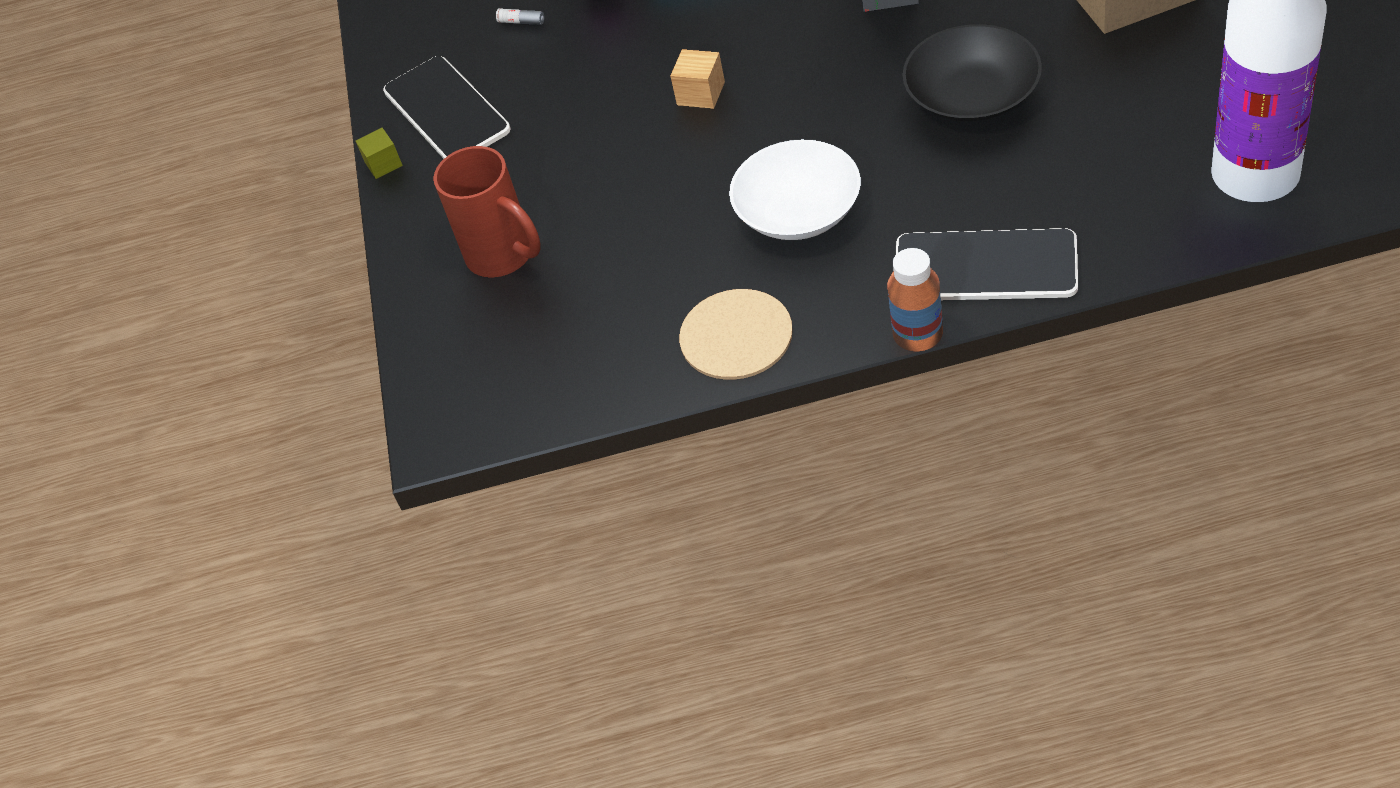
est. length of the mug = 0.12 m.
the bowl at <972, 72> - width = 0.13 m.
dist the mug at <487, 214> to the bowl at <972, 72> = 0.49 m.
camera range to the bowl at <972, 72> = 1.67 m.
